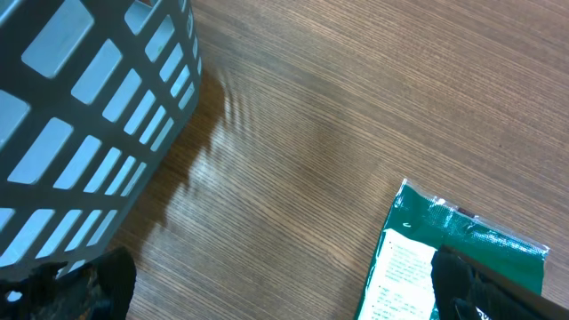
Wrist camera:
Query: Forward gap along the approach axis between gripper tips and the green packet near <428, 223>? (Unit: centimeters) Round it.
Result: The green packet near <428, 223> is 13 cm ahead.
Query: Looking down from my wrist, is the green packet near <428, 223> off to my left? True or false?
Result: False.
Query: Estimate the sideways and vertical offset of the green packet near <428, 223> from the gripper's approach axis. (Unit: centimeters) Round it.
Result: It's 12 cm to the right and 8 cm down in the gripper's frame.
